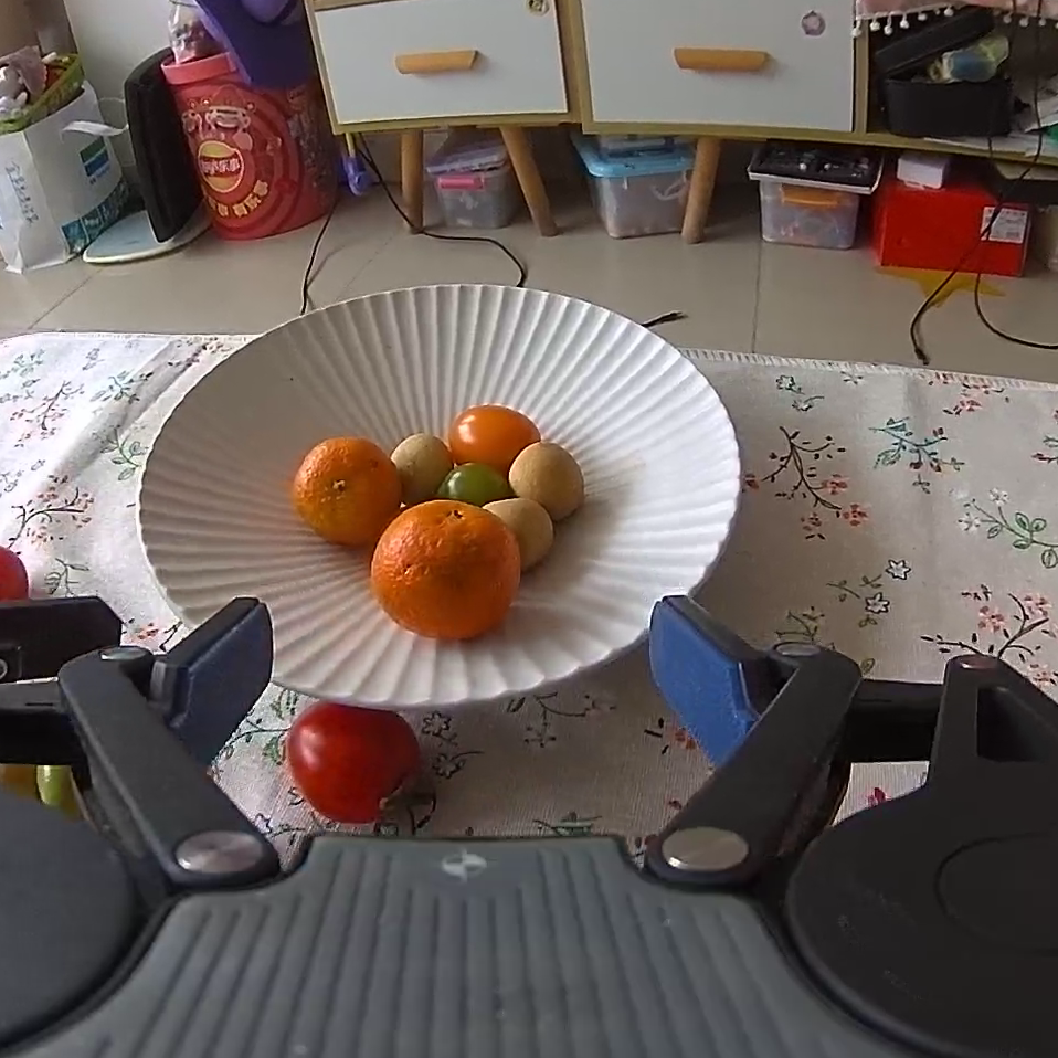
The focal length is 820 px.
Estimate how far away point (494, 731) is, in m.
0.236
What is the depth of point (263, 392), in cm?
32.6
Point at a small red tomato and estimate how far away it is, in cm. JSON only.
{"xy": [353, 759], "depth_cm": 20.4}
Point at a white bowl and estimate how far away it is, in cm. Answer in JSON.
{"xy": [390, 364], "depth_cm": 34.6}
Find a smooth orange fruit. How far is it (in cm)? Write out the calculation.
Location: (445, 569)
Edges: (373, 555), (518, 584)
Span in pixels = sqrt((518 - 373)^2 + (584 - 555)^2) = 148 px
Actual span ≈ 4.1 cm
Distance = focal length * actual span / span in pixels = 820 * 4.1 / 148 = 22.7 cm
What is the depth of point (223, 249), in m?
1.390
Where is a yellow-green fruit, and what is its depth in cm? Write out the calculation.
Location: (543, 474)
Edges: (518, 457), (582, 500)
Span in pixels = sqrt((582 - 518)^2 + (500 - 457)^2) = 77 px
Actual span ≈ 2.6 cm
Distance = focal length * actual span / span in pixels = 820 * 2.6 / 77 = 27.7 cm
